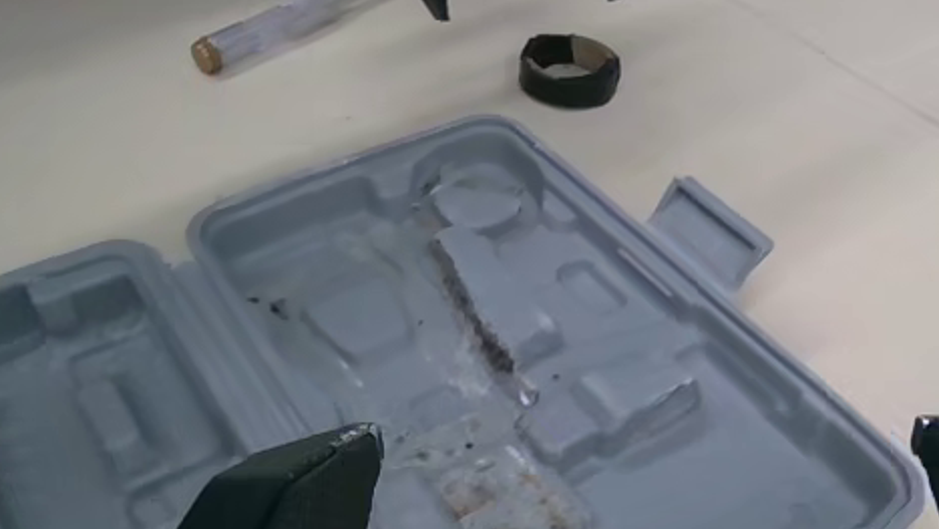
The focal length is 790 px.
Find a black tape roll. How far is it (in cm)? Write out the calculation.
Position in the image: (566, 69)
Endpoints: (519, 71), (620, 71)
Apparent span = 620 - 519 = 101 px
Physical span ≈ 4.2 cm
Depth = focal length × physical span / apparent span = 790 × 4.2 / 101 = 32.9 cm
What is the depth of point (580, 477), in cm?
20.6
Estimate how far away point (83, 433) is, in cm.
20.2
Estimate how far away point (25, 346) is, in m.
0.22
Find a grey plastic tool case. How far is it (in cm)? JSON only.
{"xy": [624, 491], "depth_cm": 20.4}
